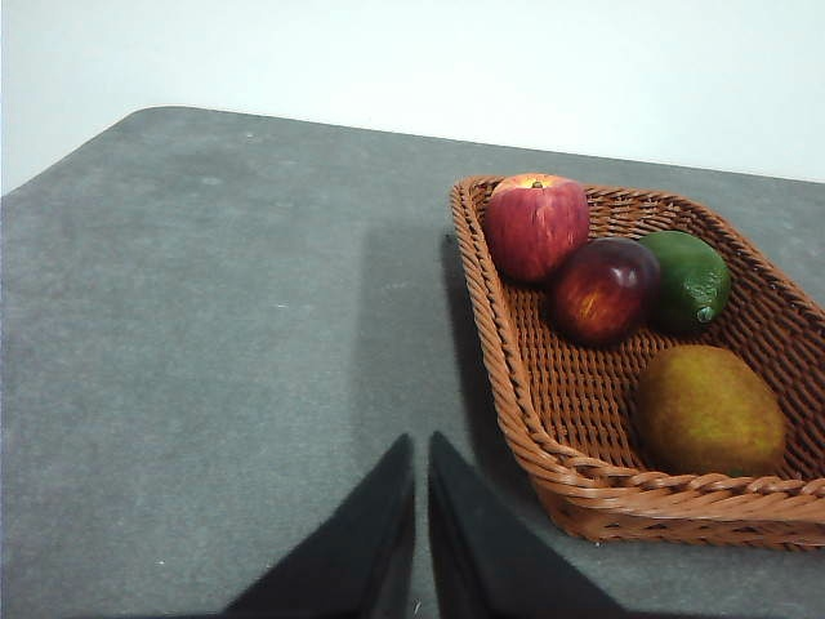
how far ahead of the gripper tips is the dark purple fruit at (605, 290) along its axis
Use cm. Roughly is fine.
20
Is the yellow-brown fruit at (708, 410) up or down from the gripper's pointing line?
down
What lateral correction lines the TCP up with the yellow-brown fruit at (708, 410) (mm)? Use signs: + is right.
125
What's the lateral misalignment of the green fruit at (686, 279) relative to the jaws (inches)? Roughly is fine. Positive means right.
6
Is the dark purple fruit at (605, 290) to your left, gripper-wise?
No.
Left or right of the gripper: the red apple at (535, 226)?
right
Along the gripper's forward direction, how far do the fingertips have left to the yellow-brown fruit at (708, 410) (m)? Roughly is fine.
0.12
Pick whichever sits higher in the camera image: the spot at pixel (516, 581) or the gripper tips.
The gripper tips.
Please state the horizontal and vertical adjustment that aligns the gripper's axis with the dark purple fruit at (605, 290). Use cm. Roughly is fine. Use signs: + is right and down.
10, 3
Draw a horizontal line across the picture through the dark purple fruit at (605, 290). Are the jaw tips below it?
Yes.
